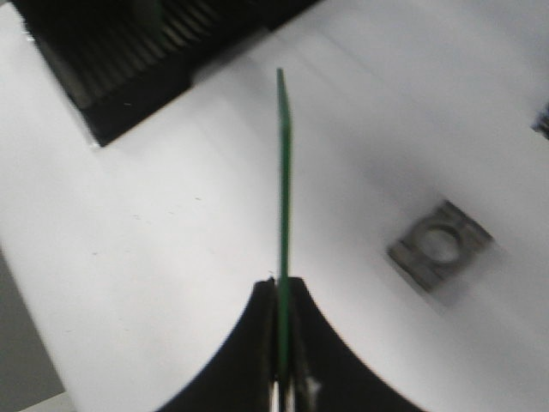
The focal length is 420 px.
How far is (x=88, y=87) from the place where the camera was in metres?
0.327

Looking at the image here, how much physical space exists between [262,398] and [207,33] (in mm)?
325

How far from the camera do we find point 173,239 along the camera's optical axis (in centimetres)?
29.8

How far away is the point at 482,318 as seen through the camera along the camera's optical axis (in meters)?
0.244

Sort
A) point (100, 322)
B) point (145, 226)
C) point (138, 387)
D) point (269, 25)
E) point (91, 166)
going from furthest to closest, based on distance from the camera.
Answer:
point (269, 25)
point (91, 166)
point (145, 226)
point (100, 322)
point (138, 387)

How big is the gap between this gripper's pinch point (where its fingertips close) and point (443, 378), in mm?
164

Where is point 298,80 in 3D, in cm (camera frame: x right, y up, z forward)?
(1.6, 9.3, 33.7)

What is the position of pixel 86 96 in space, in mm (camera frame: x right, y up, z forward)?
(-146, 77, 323)

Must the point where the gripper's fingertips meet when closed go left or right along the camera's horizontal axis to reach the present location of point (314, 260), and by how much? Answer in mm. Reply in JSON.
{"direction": "right", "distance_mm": 23}

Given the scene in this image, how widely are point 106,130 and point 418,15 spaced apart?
0.267 meters

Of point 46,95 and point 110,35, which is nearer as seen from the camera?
point 110,35

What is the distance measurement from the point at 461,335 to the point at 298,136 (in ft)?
0.555

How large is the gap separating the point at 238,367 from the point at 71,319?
254 mm

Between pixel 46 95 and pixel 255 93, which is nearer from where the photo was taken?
pixel 255 93

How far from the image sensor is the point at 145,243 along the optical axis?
0.984 ft

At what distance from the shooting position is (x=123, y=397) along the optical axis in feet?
0.847

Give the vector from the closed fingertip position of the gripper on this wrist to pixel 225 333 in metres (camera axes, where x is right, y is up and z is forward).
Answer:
(-0.034, -0.054, 0.147)

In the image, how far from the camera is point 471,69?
0.313 meters

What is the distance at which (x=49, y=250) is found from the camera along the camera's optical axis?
0.311m

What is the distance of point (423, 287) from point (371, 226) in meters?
0.050

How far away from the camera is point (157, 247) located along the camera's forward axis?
0.297 meters

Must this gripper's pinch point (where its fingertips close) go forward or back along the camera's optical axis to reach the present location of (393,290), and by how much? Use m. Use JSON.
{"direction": "forward", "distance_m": 0.141}

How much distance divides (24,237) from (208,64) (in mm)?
199

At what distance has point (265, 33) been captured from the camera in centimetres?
36.3

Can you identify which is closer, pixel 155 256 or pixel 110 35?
pixel 155 256

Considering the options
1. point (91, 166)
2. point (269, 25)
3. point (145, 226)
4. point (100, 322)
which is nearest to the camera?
point (100, 322)

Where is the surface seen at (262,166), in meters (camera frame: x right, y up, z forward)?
(-0.012, 0.023, 0.310)
